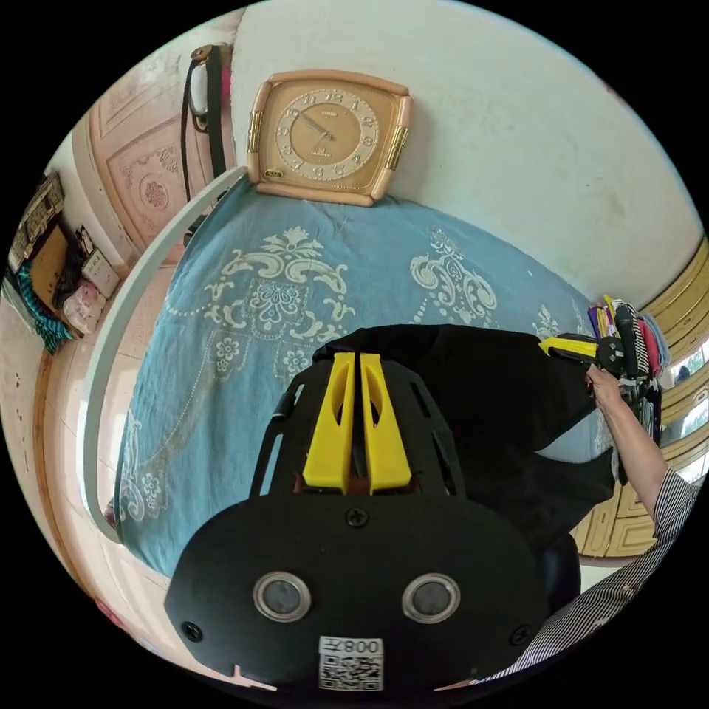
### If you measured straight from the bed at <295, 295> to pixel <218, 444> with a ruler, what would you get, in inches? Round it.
Roughly 10 in.

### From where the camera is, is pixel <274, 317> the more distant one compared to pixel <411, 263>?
No.

